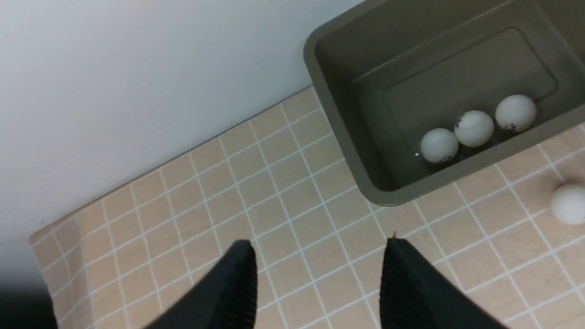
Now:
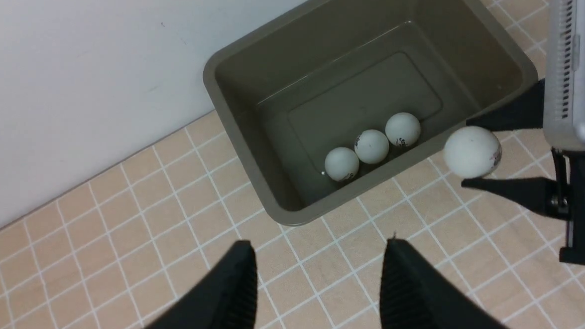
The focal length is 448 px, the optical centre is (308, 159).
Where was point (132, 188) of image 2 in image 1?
[229, 160]
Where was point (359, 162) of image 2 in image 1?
[459, 144]
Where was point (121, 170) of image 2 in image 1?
[219, 142]
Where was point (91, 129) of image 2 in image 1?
[194, 102]
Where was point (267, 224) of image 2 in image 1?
[357, 202]
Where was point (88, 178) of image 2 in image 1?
[189, 149]
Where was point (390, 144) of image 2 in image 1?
[496, 127]
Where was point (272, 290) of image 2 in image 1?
[359, 269]
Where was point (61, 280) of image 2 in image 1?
[162, 242]
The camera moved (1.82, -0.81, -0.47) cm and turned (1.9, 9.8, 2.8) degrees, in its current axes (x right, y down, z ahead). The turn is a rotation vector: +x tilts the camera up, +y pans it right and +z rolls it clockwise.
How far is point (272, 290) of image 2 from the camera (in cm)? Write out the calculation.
In image 1: (359, 269)
Lens distortion: small
With the camera's turn undone = (359, 269) rotated by (-1.9, -9.8, -2.8) degrees = (288, 283)
Disparity in x = 288 - 272 = 16 px
Pixels from centre = 288 - 308 = -20 px
Depth = (focal length * move right - pixels from centre * move ahead) / disparity = (448 * 1.82 - (-20) * (-0.47)) / 16 = (815.36 - 9.4) / 16 = 805.96 / 16 = 50.4 cm
